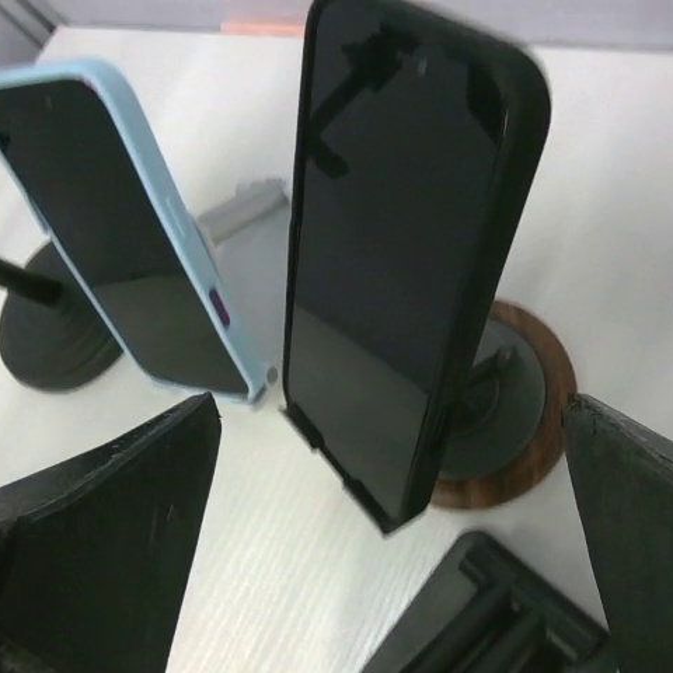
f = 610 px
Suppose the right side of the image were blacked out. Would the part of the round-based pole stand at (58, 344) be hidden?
no
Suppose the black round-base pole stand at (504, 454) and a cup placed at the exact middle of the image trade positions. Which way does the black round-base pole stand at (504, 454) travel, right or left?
left
